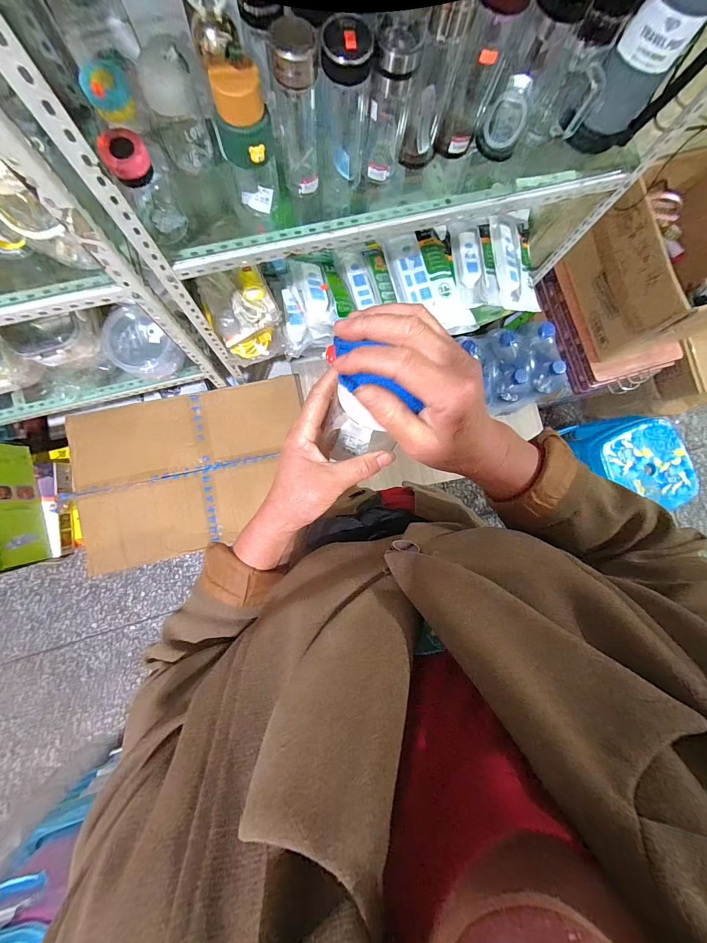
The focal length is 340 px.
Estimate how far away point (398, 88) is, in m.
0.477
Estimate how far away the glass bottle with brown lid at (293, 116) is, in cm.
48.9
